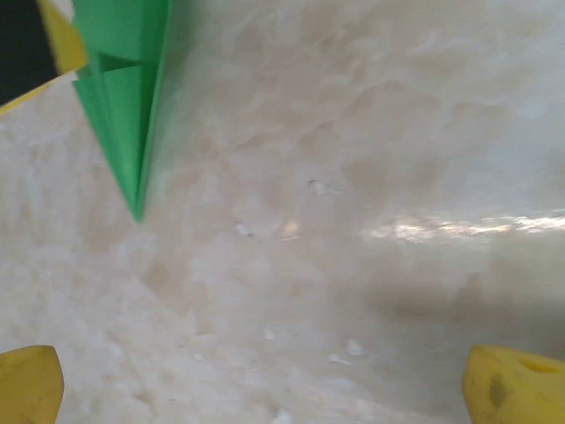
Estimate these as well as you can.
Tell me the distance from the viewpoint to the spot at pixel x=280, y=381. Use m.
around 0.215 meters

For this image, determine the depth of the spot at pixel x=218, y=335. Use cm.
around 23.9 centimeters

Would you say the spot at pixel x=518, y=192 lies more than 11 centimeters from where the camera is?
yes

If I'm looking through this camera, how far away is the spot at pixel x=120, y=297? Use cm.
around 29.5 centimeters

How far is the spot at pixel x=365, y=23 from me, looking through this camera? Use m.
around 0.191 meters

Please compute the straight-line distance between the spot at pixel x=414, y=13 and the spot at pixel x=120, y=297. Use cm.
around 24.7 centimeters

